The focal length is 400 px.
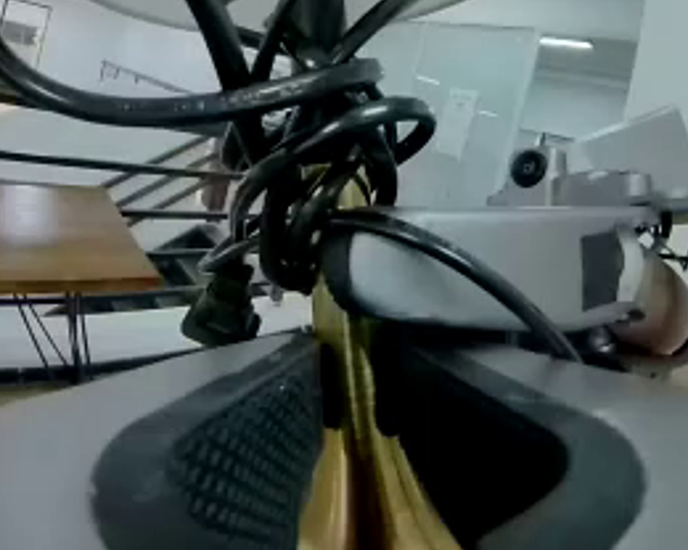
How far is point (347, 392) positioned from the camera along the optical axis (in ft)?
0.37

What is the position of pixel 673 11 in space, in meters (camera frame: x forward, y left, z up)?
(0.864, -1.090, 0.764)

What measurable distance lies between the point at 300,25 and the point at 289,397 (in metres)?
0.10

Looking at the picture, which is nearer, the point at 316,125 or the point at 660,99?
the point at 316,125

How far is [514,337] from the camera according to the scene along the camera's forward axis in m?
0.11

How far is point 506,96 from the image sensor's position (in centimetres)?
319.3

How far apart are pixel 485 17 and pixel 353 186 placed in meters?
4.02

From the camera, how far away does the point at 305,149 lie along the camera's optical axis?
0.10 m

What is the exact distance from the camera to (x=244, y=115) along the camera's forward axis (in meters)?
0.09

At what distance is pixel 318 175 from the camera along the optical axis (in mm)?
101

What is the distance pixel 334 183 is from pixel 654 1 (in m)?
1.54

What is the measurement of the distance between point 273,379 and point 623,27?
3767mm

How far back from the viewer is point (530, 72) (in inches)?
118.64

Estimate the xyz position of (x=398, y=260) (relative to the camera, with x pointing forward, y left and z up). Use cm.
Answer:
(9.8, -1.3, 0.3)

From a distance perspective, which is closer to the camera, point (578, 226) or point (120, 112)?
point (120, 112)

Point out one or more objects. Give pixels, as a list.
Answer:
- black cord [279, 88]

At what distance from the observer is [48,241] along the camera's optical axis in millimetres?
831

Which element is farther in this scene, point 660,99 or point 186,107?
point 660,99
